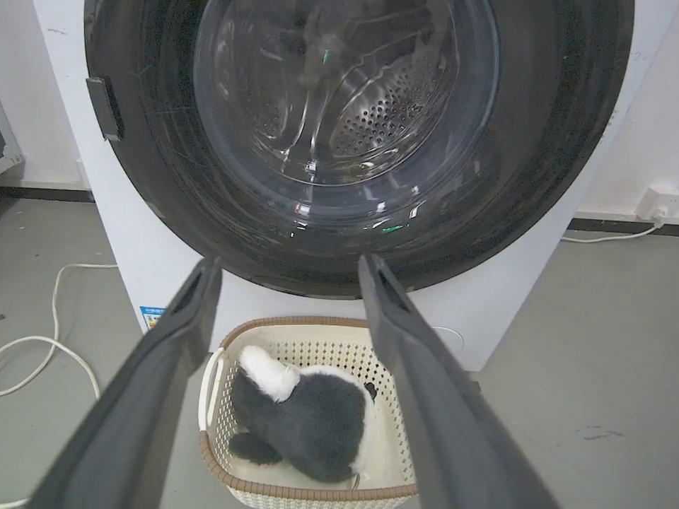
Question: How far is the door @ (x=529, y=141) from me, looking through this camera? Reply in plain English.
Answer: That's 349 millimetres.

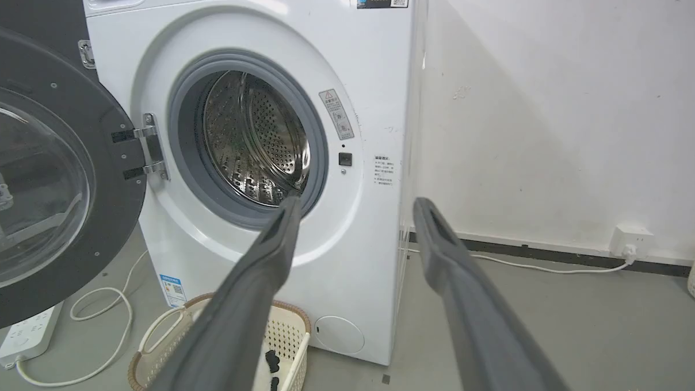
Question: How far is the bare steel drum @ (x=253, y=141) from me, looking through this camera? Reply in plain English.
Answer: That's 833 millimetres.

